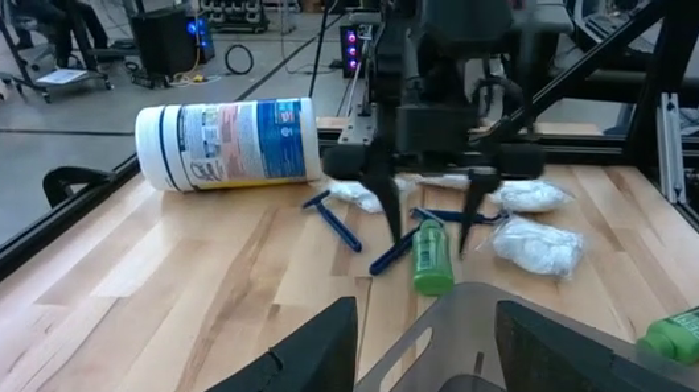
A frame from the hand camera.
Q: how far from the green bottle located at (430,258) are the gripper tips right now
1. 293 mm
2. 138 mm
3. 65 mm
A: 1
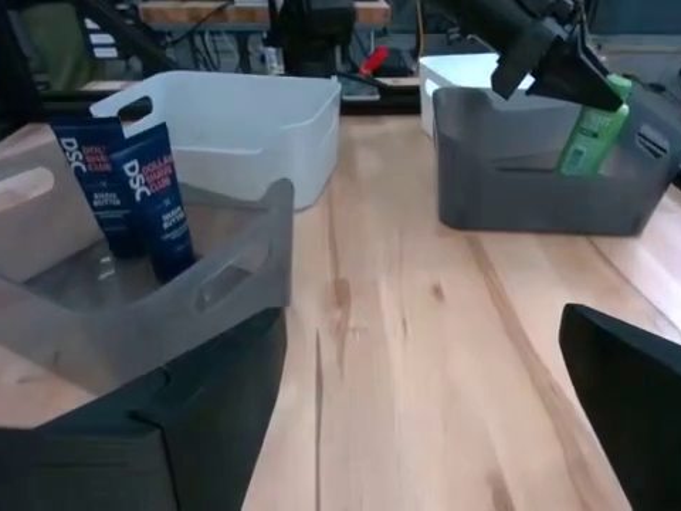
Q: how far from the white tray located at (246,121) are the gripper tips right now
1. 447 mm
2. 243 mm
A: 1
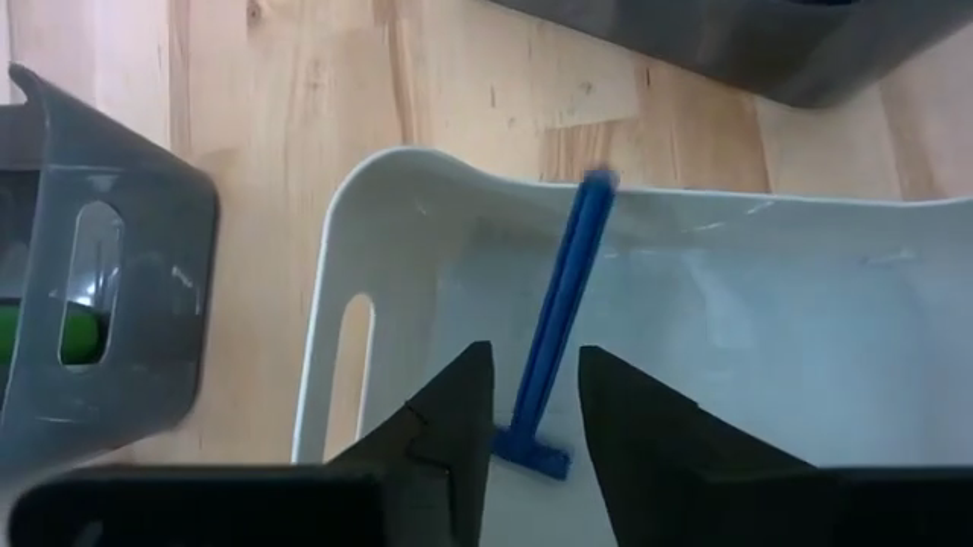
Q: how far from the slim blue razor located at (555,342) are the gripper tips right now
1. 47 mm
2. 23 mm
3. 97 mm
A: 1
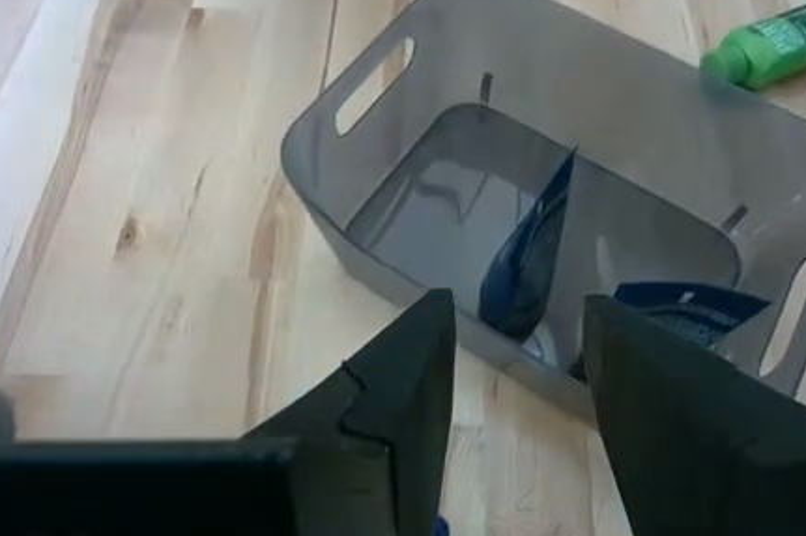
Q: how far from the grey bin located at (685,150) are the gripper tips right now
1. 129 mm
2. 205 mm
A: 2
